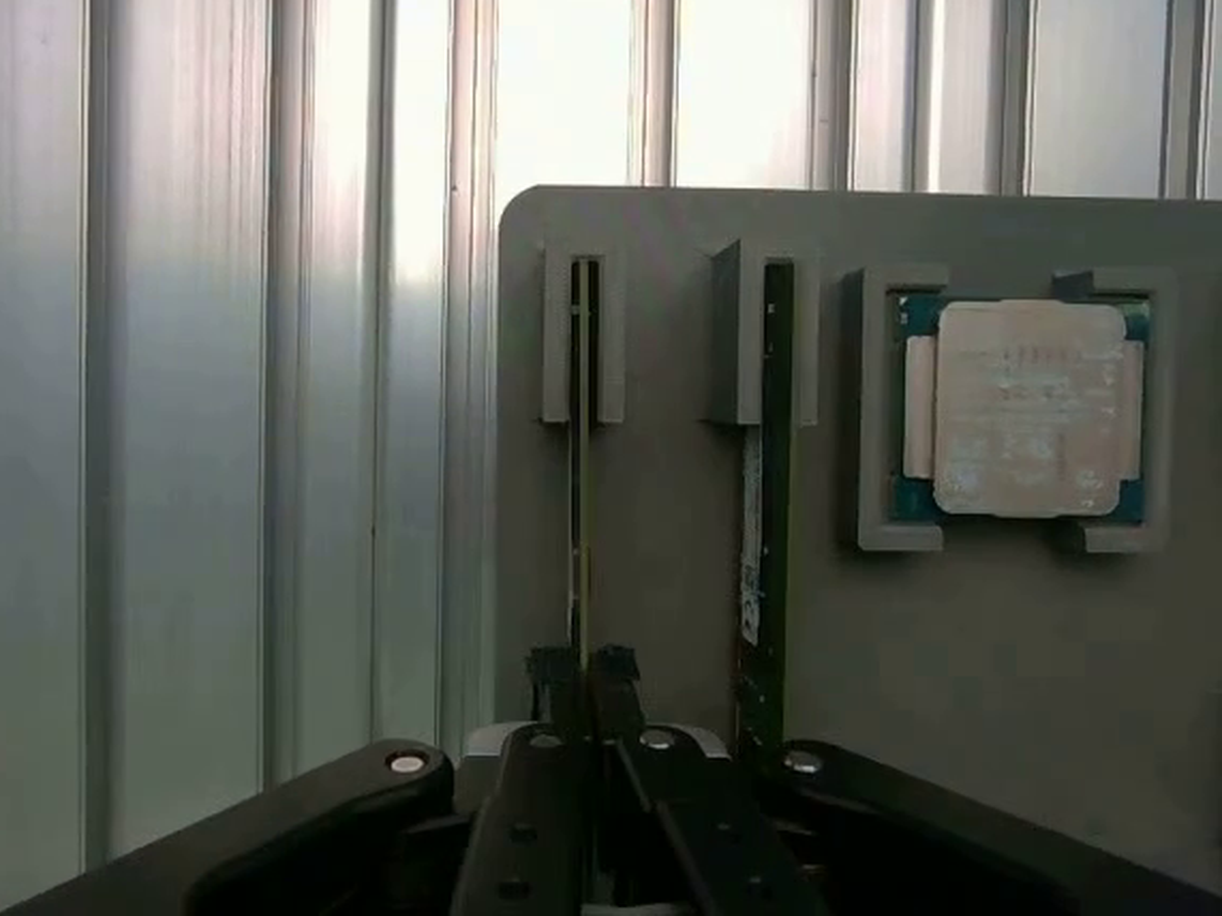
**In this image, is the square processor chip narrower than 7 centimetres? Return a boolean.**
True

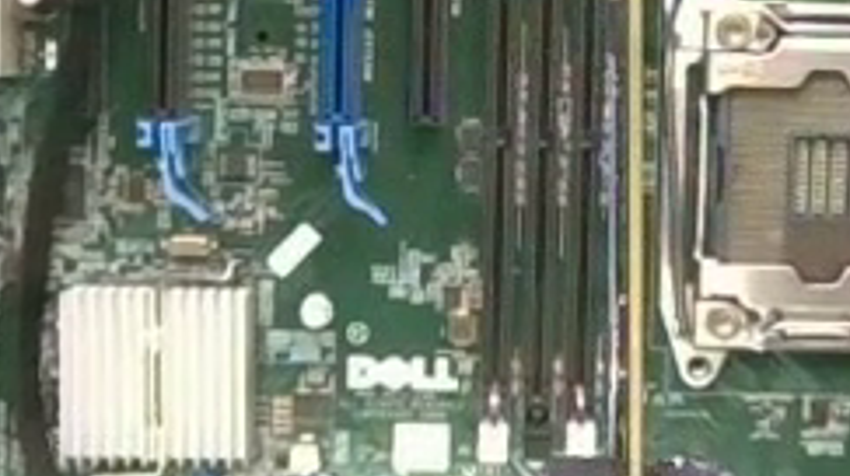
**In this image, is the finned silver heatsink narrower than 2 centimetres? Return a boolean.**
False

